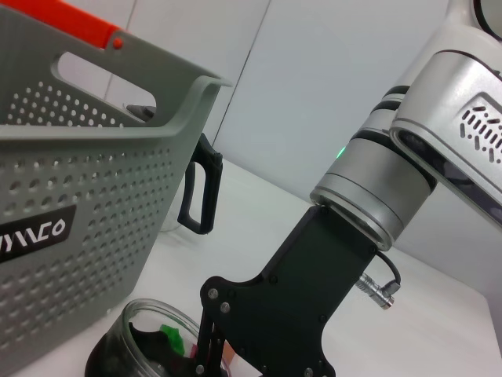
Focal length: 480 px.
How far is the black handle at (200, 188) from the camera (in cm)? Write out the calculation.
True span ~ 10.1 cm
Edge pixels: (194, 231), (208, 142)
Span in pixels = sqrt((208 - 194)**2 + (231 - 142)**2) = 90 px
Depth = focal length * true span / span in pixels = 480 * 10.1 / 90 = 53.9 cm
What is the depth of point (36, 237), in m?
0.233
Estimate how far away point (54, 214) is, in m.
0.236
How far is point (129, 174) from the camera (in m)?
0.283
